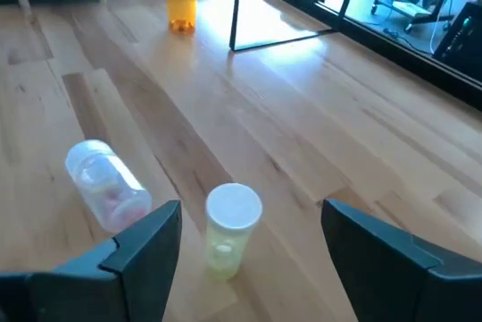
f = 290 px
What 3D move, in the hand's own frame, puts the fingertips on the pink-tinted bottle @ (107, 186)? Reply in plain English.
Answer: Shift 85 mm left, 21 mm down and 65 mm forward.
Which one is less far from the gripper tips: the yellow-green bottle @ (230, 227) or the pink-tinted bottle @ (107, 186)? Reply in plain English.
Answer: Go with the yellow-green bottle.
